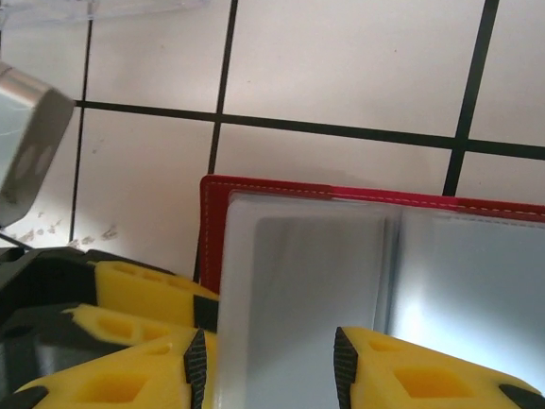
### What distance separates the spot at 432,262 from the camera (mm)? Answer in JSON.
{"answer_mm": 124}

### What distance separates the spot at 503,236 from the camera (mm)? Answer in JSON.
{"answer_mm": 115}

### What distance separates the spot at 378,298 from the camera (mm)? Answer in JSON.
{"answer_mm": 130}

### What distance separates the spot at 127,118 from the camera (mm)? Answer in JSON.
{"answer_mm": 198}

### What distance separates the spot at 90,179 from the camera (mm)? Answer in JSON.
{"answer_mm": 215}

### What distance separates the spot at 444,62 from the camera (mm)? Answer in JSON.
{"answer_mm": 126}

